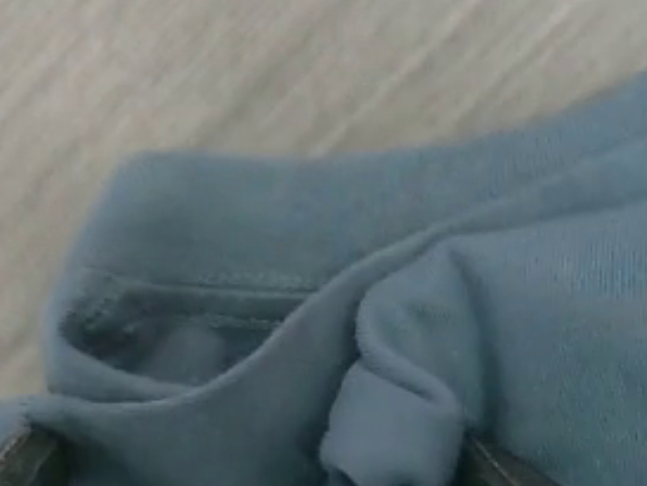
**What's the length of the vector from pixel (418, 98) to pixel (257, 359)?
1) 5.6 centimeters
2) 2.4 centimeters
3) 8.5 centimeters
4) 3.7 centimeters**
1

**For my depth test, please say which of pixel (231, 8) and pixel (257, 359) is the farther object.
1) pixel (231, 8)
2) pixel (257, 359)**
1

**Camera-to-pixel (55, 55) range?
1) 18.2 centimeters
2) 4.1 centimeters
3) 8.6 centimeters**
1

